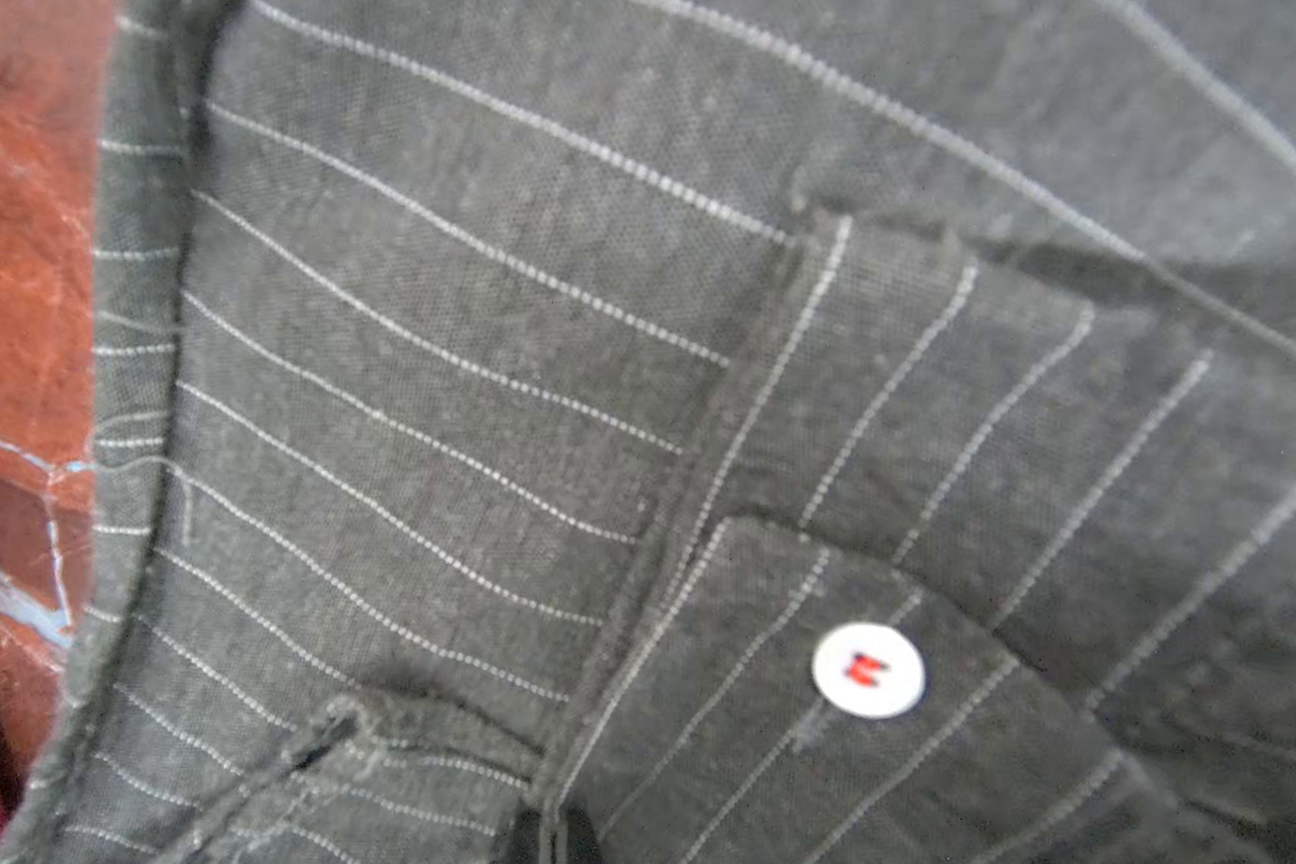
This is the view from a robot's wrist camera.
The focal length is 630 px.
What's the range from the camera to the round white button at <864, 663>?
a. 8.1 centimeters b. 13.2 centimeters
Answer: a.
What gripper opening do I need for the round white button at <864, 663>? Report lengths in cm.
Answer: 1.4 centimeters
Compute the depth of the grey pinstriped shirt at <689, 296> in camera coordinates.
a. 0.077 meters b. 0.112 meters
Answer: a.
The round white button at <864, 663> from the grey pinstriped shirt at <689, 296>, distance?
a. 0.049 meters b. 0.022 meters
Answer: a.
